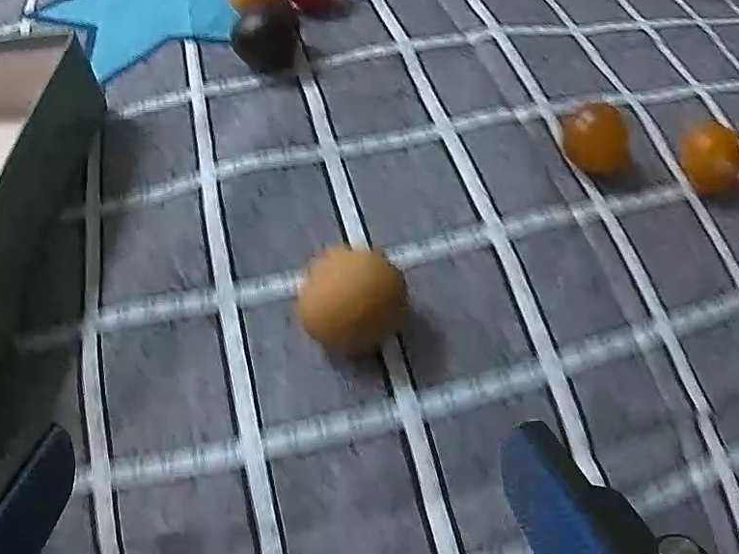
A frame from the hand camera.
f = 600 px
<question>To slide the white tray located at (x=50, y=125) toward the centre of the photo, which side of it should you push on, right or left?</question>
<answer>left</answer>
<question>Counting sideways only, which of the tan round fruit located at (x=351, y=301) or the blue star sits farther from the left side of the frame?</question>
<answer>the tan round fruit</answer>
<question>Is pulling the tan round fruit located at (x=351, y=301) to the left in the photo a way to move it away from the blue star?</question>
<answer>no</answer>
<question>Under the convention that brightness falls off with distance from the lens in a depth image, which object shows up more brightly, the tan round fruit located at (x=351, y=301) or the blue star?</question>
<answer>the tan round fruit</answer>
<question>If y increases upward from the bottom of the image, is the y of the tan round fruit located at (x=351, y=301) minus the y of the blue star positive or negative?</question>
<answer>negative</answer>
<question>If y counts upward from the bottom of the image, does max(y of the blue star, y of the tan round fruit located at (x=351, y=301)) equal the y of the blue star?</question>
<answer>yes</answer>
